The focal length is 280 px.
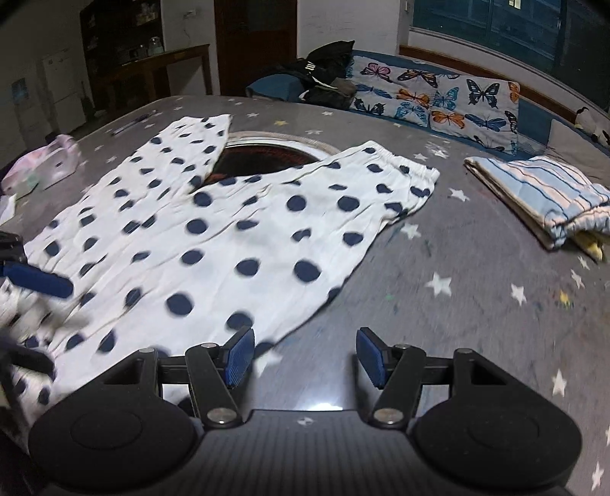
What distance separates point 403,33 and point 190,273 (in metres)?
2.394

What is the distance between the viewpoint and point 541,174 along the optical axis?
29.0 centimetres

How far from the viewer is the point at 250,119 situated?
18.59 inches

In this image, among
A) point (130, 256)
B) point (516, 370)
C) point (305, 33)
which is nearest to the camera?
point (516, 370)

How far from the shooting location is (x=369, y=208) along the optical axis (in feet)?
0.896

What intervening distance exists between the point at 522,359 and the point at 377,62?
1927 millimetres

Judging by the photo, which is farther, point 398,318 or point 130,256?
point 130,256

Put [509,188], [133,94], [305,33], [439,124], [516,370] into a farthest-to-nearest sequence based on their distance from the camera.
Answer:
[133,94]
[305,33]
[439,124]
[509,188]
[516,370]

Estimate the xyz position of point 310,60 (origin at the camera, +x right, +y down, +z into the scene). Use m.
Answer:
(0.042, -1.417, 1.603)

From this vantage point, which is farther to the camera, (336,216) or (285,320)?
(336,216)

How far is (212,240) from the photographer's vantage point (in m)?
0.236

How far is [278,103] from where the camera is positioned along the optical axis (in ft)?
1.815

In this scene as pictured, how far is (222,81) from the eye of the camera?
2.274 m

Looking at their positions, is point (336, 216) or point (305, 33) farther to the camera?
point (305, 33)

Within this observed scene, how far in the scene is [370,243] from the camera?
241mm

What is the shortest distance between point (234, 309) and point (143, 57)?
3048 mm

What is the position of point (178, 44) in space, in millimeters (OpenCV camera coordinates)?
(-1308, -2273, 2065)

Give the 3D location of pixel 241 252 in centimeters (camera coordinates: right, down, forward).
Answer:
(-5.2, -0.9, 22.9)

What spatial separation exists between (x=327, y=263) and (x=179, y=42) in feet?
10.501

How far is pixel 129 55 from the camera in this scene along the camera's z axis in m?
2.665

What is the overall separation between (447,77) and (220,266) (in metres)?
1.838

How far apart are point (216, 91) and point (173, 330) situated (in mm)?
2953

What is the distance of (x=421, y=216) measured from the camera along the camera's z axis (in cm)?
28.0
